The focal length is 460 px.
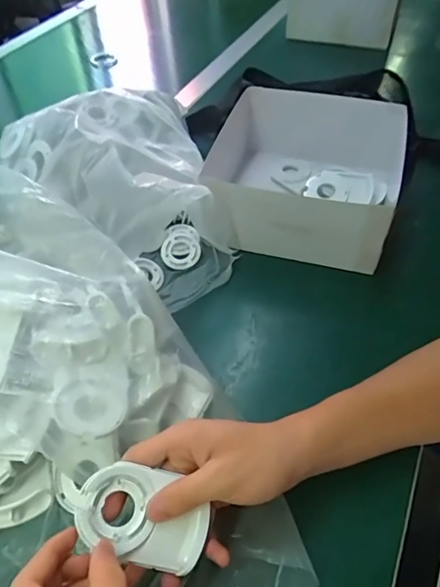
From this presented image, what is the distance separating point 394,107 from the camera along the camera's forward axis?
0.560 meters

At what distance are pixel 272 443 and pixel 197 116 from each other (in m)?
0.555

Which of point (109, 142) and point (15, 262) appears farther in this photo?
point (109, 142)

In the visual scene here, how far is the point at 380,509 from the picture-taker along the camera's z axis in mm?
344

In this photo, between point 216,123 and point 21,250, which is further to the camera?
point 216,123

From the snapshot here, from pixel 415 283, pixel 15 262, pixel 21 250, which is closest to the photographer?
pixel 15 262

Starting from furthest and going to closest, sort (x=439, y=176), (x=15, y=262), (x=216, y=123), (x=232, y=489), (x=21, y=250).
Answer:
(x=216, y=123)
(x=439, y=176)
(x=21, y=250)
(x=15, y=262)
(x=232, y=489)

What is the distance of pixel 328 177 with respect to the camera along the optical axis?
559mm

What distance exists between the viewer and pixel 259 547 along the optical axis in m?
0.325

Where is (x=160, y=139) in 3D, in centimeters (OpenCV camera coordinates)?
(-7.1, -18.5, 54.7)

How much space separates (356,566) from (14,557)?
0.820 ft

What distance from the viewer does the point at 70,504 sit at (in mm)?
352

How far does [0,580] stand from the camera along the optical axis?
31.6cm

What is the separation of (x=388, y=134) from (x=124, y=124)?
0.342 meters

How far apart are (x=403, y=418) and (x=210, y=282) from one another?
9.36 inches

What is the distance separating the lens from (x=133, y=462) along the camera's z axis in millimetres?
311

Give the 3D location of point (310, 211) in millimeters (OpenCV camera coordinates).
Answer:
(91, -83, 459)

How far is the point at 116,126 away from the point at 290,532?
464mm

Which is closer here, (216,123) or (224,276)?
(224,276)

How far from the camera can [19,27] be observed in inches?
65.59

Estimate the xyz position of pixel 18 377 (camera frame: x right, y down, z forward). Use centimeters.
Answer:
(-14.2, 5.9, 32.0)

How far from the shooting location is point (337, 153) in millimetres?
647

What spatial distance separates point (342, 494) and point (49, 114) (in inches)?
18.94
